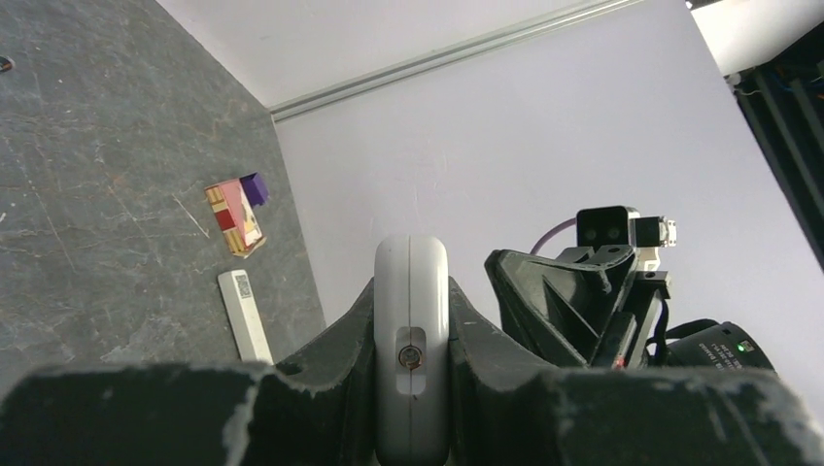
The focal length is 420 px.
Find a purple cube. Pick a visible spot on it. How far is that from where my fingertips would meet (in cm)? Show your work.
Where the fingertips would meet: at (413, 286), depth ≈ 14.9 cm
Purple cube: at (253, 183), depth ≈ 60.8 cm
Ahead = object depth − fingertip depth = 60.8 − 14.9 = 45.9 cm
Right of the fingertips ≈ -23.8 cm
Down from the fingertips ≈ -9.1 cm
Straight-line distance = √(ahead² + right² + down²) = √(45.9² + (-23.8)² + (-9.1)²) = 52.5 cm
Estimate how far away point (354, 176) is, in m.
0.898
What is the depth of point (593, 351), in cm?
23.3
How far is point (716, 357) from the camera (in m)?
0.276
